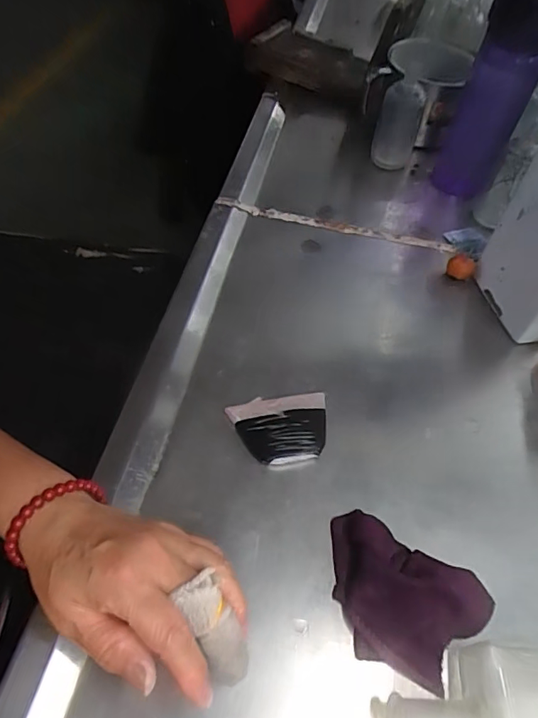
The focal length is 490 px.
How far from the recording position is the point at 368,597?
31.8cm

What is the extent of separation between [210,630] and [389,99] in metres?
0.599

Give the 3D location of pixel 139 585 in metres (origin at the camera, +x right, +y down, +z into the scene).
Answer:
(-0.069, 0.120, 0.262)

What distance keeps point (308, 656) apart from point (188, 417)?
0.654 feet

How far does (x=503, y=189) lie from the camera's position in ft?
1.968

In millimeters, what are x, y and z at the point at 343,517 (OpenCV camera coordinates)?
(57, 121, 375)

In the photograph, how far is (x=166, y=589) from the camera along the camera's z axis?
0.274m

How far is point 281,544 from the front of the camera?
0.359 meters

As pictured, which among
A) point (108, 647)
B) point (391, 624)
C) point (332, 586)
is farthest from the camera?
point (332, 586)

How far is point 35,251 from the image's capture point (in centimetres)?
112.9

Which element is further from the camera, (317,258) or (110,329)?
(110,329)

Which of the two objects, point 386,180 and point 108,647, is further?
point 386,180

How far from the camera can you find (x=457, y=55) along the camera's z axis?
716 millimetres

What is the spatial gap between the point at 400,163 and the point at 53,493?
0.582 m

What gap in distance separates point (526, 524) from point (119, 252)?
95.8cm

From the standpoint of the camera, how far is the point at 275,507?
37.5cm

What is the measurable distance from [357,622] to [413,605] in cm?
3.9

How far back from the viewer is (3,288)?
1.080m

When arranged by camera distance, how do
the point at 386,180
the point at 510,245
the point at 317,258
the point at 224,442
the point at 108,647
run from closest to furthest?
the point at 108,647, the point at 224,442, the point at 510,245, the point at 317,258, the point at 386,180

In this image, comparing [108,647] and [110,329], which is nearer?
[108,647]

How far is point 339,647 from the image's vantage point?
33.0 cm

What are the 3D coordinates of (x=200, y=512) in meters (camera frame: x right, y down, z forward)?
(-0.052, 0.115, 0.370)

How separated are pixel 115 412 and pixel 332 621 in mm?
813
